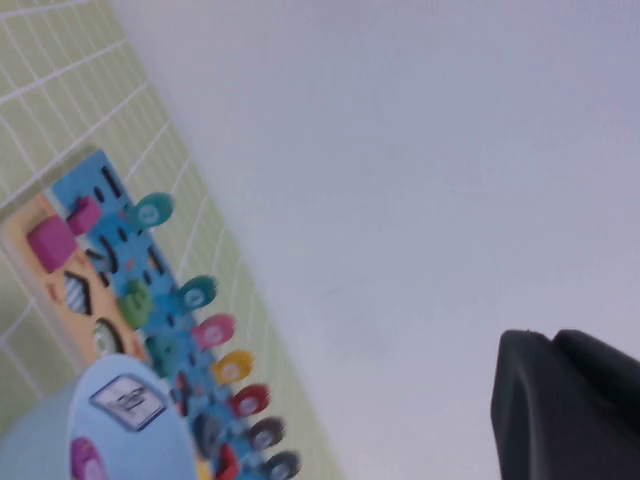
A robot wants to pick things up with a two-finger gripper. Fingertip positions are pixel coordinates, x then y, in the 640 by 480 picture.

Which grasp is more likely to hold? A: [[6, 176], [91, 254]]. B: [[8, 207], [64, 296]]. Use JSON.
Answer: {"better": "B", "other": "slips"}

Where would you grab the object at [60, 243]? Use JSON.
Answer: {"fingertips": [[23, 210], [69, 278]]}

